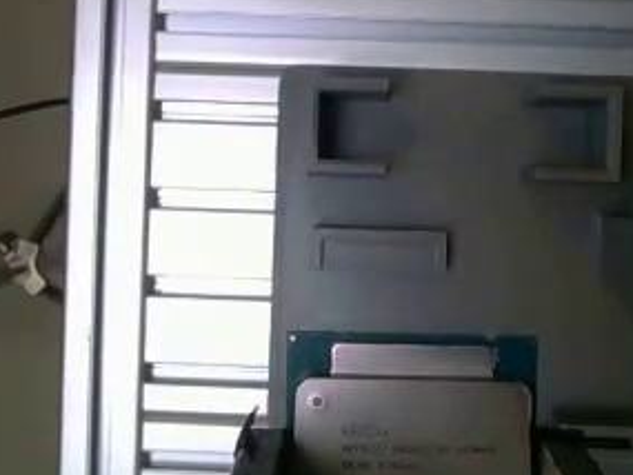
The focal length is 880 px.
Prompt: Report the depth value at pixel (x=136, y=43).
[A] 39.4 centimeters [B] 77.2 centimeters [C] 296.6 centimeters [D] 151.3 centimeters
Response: A

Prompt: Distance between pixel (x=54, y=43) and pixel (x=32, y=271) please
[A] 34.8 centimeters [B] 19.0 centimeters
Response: A

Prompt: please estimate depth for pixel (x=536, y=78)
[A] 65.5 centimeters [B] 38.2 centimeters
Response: B

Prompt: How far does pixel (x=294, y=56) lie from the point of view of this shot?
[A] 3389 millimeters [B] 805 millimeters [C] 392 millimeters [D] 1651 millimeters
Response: C

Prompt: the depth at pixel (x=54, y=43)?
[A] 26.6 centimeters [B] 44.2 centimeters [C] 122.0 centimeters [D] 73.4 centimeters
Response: C

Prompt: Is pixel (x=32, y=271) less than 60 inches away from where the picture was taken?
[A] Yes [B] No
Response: A

